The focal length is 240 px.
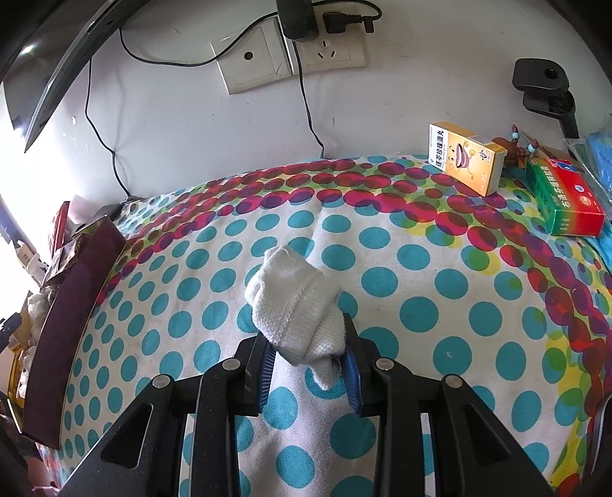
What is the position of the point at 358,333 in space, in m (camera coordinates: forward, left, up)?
(0.129, -0.031, -0.043)

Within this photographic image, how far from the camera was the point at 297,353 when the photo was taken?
0.311 feet

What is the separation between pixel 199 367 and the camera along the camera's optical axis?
13.5 cm

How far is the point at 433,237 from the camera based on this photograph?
163 millimetres

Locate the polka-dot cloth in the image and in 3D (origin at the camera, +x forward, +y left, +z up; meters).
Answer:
(421,291), at (0.137, -0.074, -0.020)

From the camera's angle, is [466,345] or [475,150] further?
[475,150]

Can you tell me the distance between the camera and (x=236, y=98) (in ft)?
0.78

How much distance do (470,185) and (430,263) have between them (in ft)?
0.40

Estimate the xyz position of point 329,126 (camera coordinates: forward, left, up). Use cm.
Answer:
(25.7, -3.0, 16.4)

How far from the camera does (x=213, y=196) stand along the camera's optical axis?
0.968ft

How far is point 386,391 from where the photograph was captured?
0.07 meters

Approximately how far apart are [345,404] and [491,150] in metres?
0.23

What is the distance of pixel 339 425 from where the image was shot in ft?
0.32

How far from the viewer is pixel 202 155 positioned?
0.31m

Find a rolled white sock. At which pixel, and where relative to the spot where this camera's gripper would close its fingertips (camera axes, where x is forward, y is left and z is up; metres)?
[295,302], offset (-0.032, 0.005, 0.018)

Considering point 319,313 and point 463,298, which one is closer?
point 319,313

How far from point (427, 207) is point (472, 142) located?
87 mm

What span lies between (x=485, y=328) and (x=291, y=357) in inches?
4.50

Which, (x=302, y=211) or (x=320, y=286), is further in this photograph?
(x=302, y=211)
